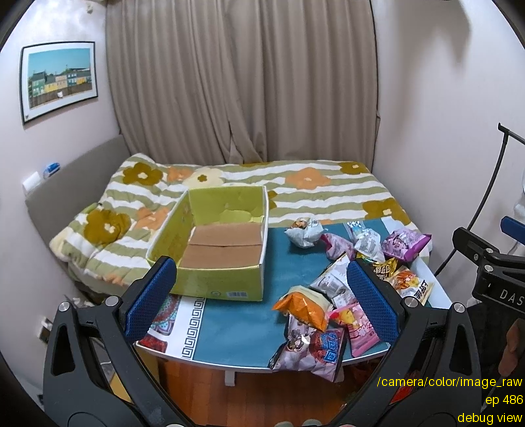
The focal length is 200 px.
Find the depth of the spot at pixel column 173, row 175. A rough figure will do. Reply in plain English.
The distance from the camera to the spot at pixel column 173, row 175 is 143 centimetres.

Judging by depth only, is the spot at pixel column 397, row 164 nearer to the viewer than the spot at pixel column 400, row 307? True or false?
False

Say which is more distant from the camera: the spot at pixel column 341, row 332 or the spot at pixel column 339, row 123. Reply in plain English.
Seen from the camera, of the spot at pixel column 341, row 332 and the spot at pixel column 339, row 123 the further one is the spot at pixel column 339, row 123.

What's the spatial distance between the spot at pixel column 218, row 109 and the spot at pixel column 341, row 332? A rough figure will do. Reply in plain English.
The distance separating the spot at pixel column 218, row 109 and the spot at pixel column 341, row 332 is roughly 146 centimetres.

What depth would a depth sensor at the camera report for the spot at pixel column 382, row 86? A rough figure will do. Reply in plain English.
The estimated depth of the spot at pixel column 382, row 86 from the camera is 113 centimetres.

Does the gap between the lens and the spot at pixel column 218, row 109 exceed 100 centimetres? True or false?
True

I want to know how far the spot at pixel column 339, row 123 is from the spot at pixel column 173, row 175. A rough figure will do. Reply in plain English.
A string stretched from the spot at pixel column 339, row 123 to the spot at pixel column 173, row 175 would measure 135 centimetres.

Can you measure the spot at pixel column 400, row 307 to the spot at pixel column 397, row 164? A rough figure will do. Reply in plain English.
From the spot at pixel column 400, row 307 to the spot at pixel column 397, row 164 it is 143 centimetres.

